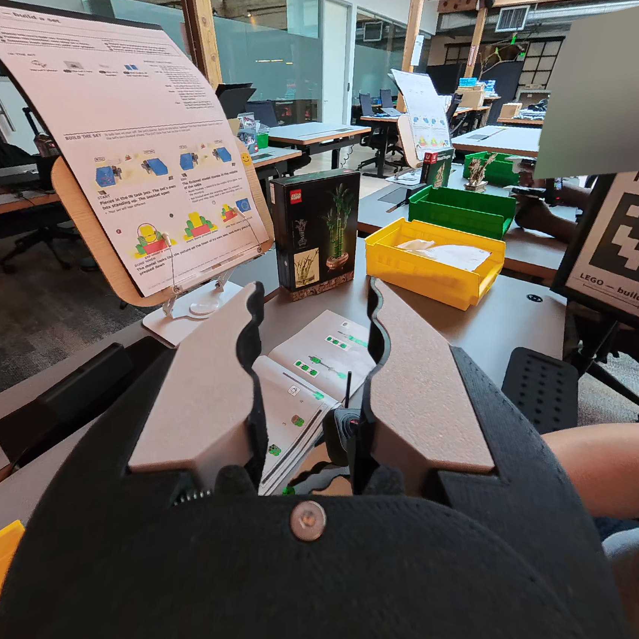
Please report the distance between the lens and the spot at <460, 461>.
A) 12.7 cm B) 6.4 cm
B)
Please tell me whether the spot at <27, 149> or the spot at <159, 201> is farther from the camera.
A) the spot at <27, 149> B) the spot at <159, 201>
A)
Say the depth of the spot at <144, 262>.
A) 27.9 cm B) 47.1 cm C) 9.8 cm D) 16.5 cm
B)
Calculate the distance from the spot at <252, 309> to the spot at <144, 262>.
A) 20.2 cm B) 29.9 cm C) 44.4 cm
C)
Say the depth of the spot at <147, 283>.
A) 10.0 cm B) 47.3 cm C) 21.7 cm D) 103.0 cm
B)
